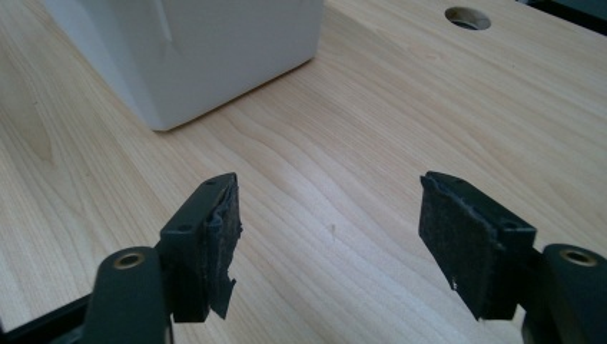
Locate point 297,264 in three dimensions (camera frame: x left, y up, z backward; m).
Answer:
(0.003, -0.049, -0.168)

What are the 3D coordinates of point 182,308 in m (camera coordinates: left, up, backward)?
(0.027, -0.031, -0.070)

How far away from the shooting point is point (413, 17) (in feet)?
1.070

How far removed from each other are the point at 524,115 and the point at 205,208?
0.270 m

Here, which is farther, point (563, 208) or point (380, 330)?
point (563, 208)

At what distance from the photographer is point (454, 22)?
34.1 centimetres

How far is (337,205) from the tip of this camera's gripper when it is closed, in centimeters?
8.0

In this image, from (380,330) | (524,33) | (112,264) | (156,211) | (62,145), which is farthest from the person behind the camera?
(524,33)

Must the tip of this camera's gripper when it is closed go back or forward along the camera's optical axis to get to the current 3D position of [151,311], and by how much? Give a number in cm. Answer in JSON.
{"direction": "back", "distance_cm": 6.0}

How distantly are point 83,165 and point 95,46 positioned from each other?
0.239 feet

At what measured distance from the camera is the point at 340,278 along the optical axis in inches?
6.49

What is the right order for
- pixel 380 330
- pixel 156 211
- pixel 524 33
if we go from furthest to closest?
pixel 524 33
pixel 156 211
pixel 380 330

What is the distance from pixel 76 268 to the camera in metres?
0.158

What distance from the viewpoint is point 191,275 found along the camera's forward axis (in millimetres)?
68

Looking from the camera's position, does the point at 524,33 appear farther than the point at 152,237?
Yes

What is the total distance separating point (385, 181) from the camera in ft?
0.665

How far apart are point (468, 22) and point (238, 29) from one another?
0.282 m

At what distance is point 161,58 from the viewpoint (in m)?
0.171

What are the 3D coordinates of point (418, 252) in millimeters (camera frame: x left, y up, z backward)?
(-66, -45, -176)

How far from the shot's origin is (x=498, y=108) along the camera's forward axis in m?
0.250

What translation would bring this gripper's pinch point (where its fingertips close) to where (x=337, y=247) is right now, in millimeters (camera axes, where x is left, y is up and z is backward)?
(-11, -34, -62)

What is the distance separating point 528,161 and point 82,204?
0.294m

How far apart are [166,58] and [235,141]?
0.066 m

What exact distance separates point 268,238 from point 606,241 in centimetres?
20.2

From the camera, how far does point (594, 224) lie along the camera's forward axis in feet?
0.632

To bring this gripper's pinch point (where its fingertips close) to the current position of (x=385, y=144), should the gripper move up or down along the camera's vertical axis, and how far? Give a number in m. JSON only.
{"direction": "up", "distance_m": 0.029}

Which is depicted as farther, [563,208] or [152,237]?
[563,208]
